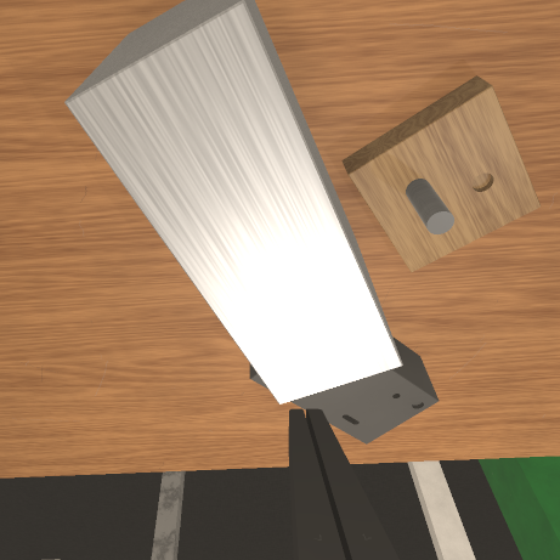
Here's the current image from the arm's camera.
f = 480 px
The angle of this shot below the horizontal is 52 degrees.
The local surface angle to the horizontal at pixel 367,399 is 0 degrees.
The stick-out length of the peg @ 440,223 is 4.4 cm.
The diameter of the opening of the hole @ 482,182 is 1.4 cm.
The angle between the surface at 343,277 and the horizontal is 0 degrees.
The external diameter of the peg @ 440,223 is 1.6 cm.
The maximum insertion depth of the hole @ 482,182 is 0.5 cm.
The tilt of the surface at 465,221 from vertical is 90 degrees.
